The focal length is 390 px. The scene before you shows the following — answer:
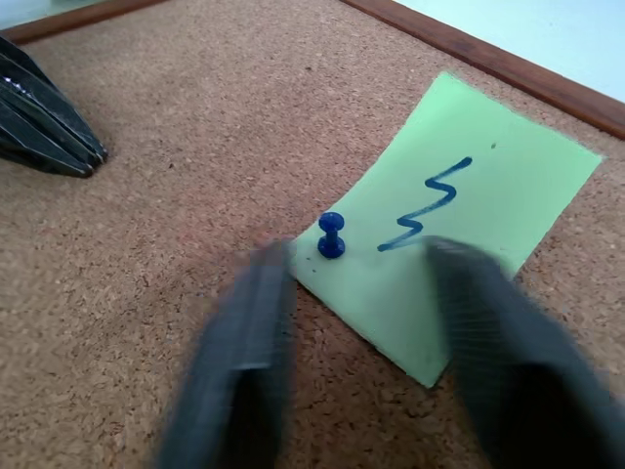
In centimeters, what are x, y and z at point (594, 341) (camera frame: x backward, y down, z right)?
(-9.1, 2.6, 6.8)

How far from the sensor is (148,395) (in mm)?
87

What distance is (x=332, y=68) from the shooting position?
17.2 cm

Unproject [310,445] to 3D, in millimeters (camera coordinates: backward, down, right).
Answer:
(-80, 44, 0)

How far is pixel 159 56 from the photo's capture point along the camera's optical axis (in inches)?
7.27

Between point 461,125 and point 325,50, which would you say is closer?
point 461,125

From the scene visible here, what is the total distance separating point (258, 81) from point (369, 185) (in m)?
0.08

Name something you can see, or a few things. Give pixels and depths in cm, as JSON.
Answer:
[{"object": "green note", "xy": [498, 195], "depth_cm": 11.4}]

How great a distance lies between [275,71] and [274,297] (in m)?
0.12

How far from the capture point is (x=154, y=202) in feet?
0.41

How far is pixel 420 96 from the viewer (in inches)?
6.17

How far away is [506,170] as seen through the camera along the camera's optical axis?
0.385 ft

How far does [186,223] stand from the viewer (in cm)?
11.9

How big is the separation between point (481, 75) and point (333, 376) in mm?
143

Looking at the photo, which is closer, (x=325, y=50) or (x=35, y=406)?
(x=35, y=406)

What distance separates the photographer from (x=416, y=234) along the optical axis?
0.11 m

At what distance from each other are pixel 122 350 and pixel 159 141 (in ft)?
0.27

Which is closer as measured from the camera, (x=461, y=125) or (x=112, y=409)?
(x=112, y=409)
